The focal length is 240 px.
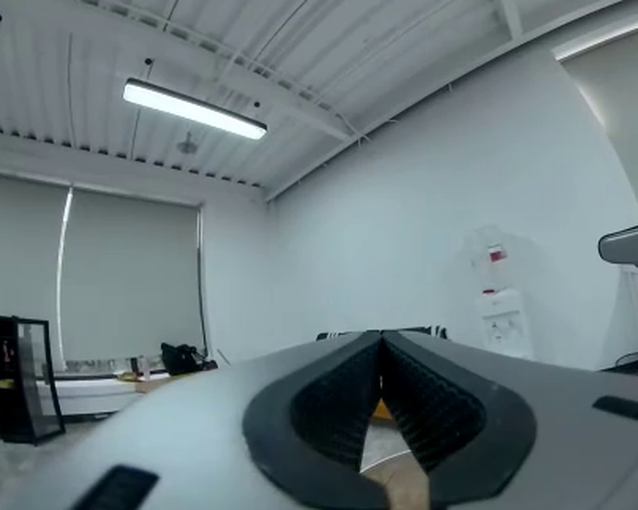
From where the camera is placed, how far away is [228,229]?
2661 mm

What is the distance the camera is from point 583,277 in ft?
3.121

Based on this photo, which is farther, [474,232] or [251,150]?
[251,150]

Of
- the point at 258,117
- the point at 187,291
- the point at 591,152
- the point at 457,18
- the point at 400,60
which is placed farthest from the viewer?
the point at 187,291

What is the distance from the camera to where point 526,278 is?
122.1 centimetres

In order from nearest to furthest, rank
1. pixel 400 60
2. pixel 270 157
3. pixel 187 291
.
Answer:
pixel 400 60 < pixel 187 291 < pixel 270 157

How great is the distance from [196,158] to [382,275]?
2.238m

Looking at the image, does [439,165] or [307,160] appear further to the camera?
[307,160]

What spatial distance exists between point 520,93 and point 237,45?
82.20 inches

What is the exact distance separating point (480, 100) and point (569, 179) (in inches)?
35.42

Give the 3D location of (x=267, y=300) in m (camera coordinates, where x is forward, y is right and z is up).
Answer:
(2.865, -0.597, -0.532)

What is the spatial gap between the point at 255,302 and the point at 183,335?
81.0 centimetres

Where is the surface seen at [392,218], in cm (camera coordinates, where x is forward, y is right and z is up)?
(194.5, 61.7, 30.2)

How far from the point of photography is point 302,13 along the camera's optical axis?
1072 millimetres

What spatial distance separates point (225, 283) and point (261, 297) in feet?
1.447

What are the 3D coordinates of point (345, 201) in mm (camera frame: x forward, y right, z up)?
(2315, 247, 528)

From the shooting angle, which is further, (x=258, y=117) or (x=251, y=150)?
(x=251, y=150)

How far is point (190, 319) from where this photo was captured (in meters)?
2.389

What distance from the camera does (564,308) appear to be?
1053mm

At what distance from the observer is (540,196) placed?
1.101 metres

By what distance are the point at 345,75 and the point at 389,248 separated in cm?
150.8

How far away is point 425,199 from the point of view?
171.5 centimetres

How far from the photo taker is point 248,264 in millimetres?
2770
